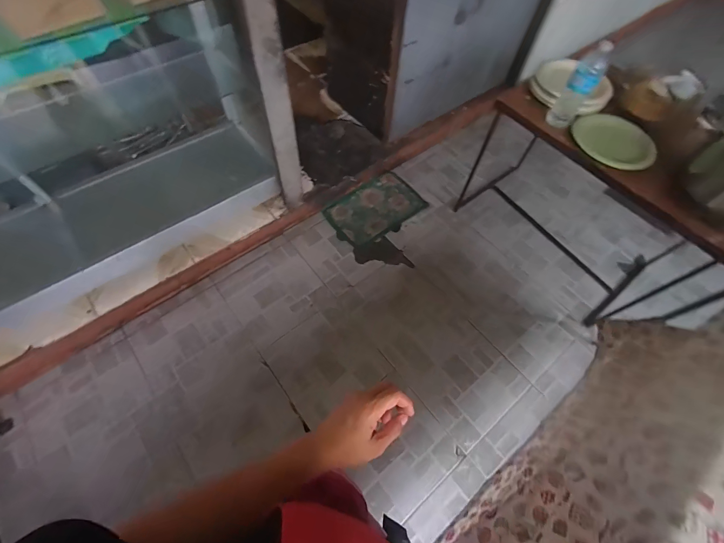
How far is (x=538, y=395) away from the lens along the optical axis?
1.273 metres

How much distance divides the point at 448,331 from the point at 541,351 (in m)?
0.400

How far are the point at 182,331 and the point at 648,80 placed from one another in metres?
1.901

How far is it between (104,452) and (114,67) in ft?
5.773

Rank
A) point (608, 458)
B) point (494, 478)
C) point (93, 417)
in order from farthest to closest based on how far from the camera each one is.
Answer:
point (93, 417) → point (494, 478) → point (608, 458)

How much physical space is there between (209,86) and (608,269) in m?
2.145

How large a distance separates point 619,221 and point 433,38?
1289 mm

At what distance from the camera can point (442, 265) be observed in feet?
5.080

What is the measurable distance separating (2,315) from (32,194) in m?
0.473

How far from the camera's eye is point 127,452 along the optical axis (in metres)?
1.164

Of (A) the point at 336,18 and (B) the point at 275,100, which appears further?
(A) the point at 336,18

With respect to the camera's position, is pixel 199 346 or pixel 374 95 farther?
pixel 374 95

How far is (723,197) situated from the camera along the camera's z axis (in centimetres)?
92.8

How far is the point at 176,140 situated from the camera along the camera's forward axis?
1.519 m

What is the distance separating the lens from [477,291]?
1499 millimetres

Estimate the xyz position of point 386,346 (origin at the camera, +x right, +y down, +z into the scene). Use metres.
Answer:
(0.107, 0.329, 1.421)

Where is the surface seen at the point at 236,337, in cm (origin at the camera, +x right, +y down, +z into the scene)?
(-52.5, 27.4, 136.2)

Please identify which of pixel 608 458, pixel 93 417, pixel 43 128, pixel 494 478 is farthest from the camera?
pixel 43 128

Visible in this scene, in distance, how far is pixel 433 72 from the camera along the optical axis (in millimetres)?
1604

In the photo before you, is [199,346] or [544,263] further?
[544,263]

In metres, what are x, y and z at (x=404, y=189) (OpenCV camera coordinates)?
(0.229, -0.441, 1.758)

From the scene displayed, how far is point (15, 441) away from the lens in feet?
3.636

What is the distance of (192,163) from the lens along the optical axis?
1.424 m
